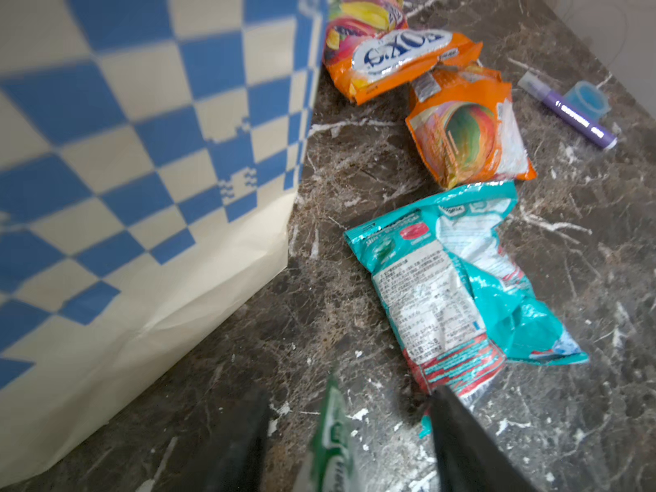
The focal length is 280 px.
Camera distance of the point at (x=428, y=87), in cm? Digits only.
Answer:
21.9
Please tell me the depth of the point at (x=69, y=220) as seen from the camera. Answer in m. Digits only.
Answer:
0.056
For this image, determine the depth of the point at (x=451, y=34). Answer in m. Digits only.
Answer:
0.228
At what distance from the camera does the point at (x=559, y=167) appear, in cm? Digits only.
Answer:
28.7
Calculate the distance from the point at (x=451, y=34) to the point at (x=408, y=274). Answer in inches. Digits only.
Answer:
8.0
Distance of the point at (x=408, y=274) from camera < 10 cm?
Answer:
No.
